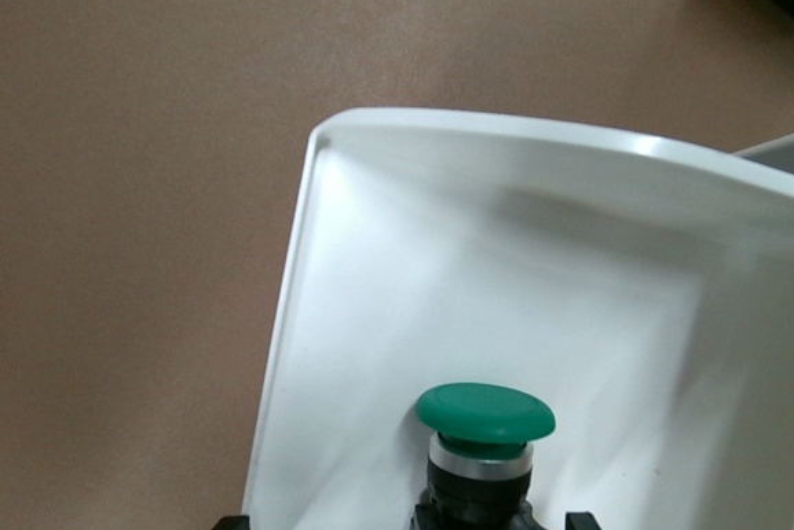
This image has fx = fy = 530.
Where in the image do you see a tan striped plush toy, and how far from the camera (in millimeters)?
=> Not found
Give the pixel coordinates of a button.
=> (480, 510)
